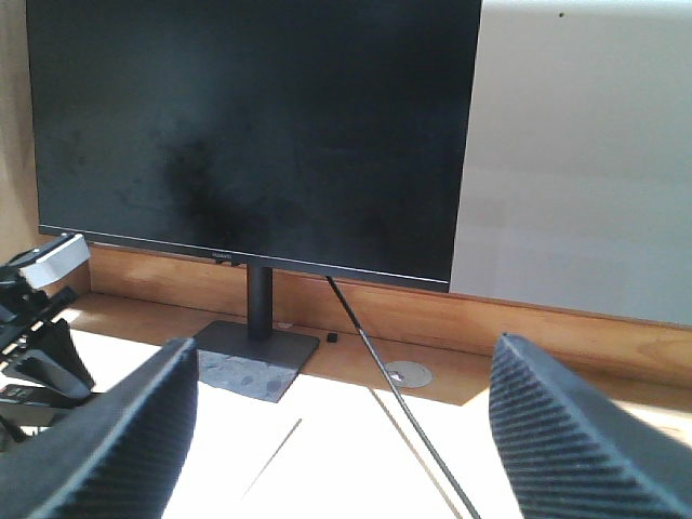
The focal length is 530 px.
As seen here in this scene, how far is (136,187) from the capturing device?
2.141 ft

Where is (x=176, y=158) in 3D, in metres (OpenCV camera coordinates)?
(-0.202, -0.102, 0.630)

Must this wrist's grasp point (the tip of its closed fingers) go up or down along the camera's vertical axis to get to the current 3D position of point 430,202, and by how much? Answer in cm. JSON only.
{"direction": "up", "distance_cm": 7.4}

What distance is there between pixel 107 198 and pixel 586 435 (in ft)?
2.234

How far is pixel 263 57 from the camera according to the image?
574 millimetres

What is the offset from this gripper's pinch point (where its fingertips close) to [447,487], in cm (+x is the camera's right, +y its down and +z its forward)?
(9.5, 20.2, 39.4)

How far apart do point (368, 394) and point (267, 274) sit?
214 millimetres

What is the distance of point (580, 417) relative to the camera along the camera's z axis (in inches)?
3.29

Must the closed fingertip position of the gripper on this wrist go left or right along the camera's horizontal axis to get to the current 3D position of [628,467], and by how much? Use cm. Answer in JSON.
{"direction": "right", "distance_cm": 3.6}

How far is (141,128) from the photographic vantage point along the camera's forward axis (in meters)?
0.633

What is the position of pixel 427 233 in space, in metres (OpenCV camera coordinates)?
(0.085, -0.013, 0.569)

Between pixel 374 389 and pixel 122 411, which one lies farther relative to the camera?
pixel 374 389

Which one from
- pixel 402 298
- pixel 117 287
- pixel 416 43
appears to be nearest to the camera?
pixel 416 43

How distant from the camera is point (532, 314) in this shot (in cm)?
74.0

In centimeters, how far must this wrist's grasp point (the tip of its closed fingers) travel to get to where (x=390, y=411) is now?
53.4

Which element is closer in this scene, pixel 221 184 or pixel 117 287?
pixel 221 184

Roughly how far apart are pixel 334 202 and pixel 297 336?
0.267 metres

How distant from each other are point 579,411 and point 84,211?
0.703 metres

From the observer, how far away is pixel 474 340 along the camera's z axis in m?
0.769

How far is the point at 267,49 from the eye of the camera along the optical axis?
57.1 cm

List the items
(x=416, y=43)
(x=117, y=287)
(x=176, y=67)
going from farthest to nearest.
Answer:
(x=117, y=287) → (x=176, y=67) → (x=416, y=43)

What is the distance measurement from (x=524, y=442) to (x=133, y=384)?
7.3 centimetres

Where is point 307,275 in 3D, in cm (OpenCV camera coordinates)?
(-6.1, 4.6, 80.1)

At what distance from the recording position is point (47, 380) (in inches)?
19.27

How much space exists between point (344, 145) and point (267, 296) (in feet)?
0.911

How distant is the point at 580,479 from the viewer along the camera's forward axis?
0.081 metres
